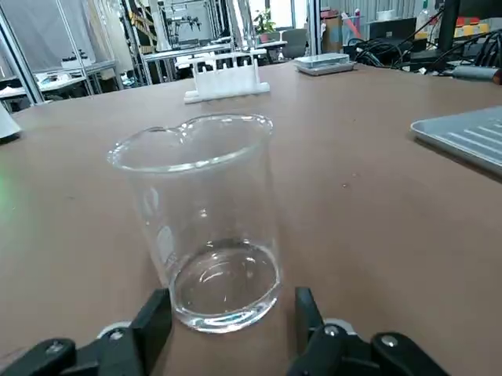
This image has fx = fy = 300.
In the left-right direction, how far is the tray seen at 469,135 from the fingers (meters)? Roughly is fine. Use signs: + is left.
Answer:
-0.25
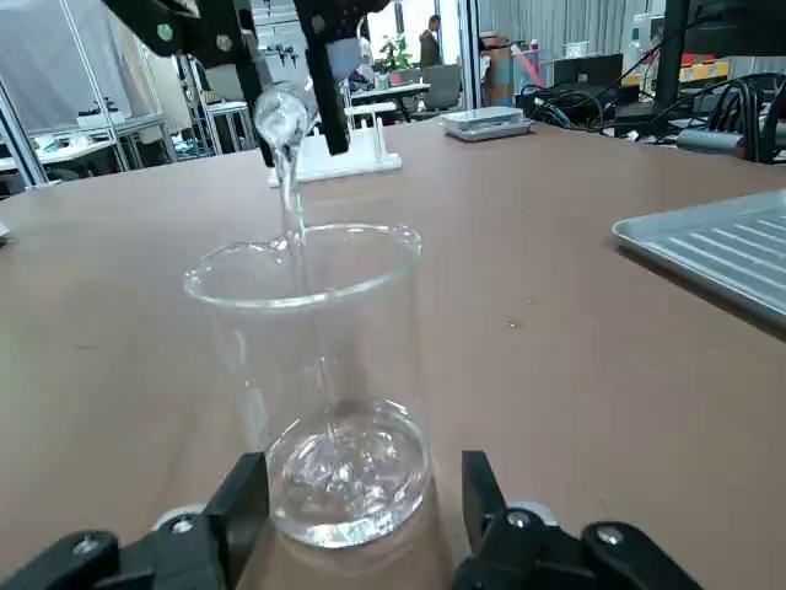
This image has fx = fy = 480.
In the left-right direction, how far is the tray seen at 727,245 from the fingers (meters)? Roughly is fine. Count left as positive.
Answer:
-0.25
